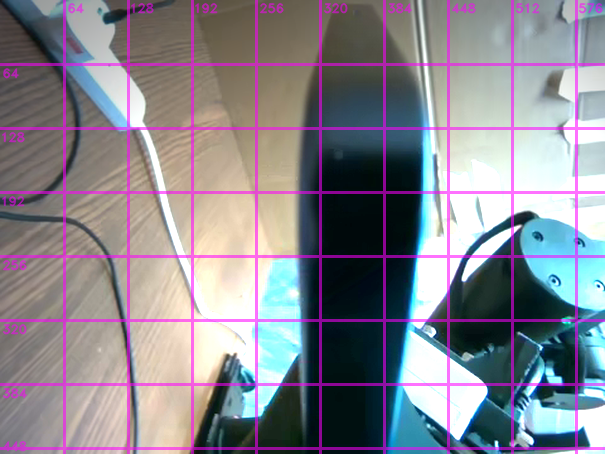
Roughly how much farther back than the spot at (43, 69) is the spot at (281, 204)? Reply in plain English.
582 mm farther.

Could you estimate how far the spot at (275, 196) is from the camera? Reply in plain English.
That's 991 mm.

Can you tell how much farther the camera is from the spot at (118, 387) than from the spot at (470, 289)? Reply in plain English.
208 mm.

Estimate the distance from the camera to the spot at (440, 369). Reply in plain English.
Somewhere near 158 mm.

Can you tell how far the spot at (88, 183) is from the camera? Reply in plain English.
Somewhere near 455 mm.

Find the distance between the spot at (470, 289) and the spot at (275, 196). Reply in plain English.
It's about 777 mm.

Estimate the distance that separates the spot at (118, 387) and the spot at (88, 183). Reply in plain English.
It comes to 223 mm.

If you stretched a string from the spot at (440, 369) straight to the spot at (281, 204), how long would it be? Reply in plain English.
The distance is about 855 mm.

